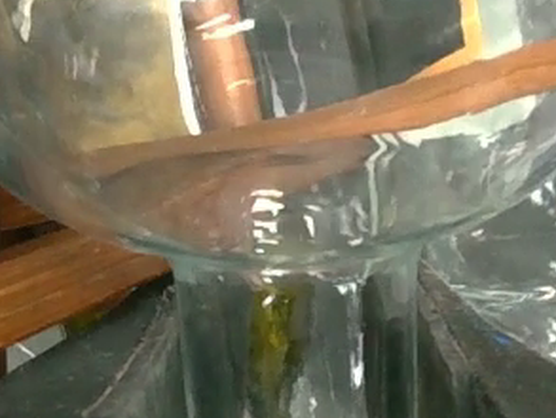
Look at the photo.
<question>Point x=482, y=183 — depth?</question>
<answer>around 9.7 cm</answer>
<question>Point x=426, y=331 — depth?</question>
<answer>around 10.6 cm</answer>
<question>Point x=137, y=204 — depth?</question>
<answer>around 9.7 cm</answer>
